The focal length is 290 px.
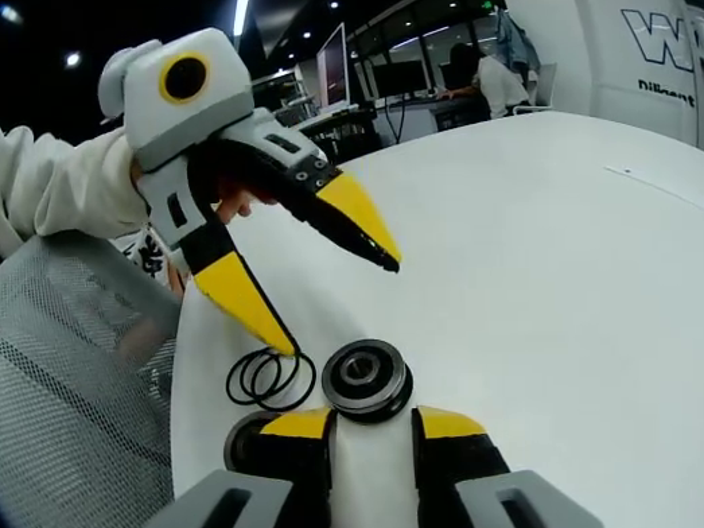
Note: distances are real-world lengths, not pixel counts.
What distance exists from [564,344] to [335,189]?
144 mm

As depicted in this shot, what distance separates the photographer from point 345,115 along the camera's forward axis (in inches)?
26.61

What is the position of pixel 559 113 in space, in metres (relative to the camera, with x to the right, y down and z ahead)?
(0.716, -0.541, 0.703)

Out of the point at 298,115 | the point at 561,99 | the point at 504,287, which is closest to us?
the point at 504,287

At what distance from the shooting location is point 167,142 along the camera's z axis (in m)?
0.12

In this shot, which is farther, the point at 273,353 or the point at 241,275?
the point at 273,353

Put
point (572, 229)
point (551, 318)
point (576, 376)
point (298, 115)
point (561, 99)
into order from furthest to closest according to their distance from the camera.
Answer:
1. point (298, 115)
2. point (561, 99)
3. point (572, 229)
4. point (551, 318)
5. point (576, 376)

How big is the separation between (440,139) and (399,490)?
2.151 ft

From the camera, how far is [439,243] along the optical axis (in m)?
0.24

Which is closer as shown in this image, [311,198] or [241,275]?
[241,275]

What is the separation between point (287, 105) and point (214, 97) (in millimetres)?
4234

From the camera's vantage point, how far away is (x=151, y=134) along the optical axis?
0.356 feet

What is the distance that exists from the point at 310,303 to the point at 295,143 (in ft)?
0.40

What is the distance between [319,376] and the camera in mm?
158

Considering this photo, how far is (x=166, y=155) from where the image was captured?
126 millimetres

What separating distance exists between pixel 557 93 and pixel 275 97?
3613mm

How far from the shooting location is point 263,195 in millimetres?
158

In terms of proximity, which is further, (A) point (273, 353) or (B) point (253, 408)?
(A) point (273, 353)

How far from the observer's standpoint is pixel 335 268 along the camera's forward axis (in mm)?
251

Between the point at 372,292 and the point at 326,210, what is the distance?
0.10 metres

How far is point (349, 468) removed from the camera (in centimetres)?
10.6

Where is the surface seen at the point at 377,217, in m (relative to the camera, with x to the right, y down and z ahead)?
(0.011, -0.020, 0.123)

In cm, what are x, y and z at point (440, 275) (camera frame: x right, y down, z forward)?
(6.5, 0.8, 20.1)
